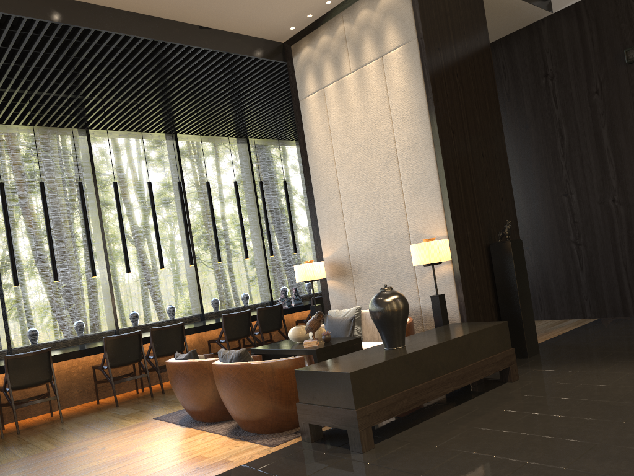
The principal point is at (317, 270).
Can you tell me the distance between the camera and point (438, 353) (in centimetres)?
411

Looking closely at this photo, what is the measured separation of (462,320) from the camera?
5.52 metres

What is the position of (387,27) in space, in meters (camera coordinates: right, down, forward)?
(0.75, -2.57, 5.80)

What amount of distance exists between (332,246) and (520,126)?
3488mm

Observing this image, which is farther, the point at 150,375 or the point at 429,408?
the point at 150,375

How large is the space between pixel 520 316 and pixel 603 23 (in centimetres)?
419

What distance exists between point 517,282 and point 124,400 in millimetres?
4793

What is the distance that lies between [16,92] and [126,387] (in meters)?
3.96

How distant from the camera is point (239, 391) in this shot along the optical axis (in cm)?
417

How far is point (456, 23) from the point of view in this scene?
231 inches

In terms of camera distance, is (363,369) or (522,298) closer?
(363,369)

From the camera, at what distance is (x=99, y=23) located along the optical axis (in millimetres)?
5502

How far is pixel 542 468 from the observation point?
9.29ft

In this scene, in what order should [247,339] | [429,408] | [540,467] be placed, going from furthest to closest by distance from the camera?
[247,339]
[429,408]
[540,467]

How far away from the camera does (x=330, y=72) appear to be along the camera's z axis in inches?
257

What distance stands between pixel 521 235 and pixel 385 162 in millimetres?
3170

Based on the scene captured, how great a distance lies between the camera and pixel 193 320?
9.42 metres

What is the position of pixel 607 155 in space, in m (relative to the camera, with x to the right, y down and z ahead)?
(3.77, -1.50, 7.13)

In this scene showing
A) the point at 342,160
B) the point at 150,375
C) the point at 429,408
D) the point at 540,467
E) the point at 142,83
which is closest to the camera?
the point at 540,467

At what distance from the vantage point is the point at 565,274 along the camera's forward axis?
25.3 ft

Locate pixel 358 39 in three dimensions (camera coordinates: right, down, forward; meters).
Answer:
(0.47, -2.58, 6.13)

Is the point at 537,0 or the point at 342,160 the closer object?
the point at 342,160

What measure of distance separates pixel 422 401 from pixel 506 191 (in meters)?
3.23
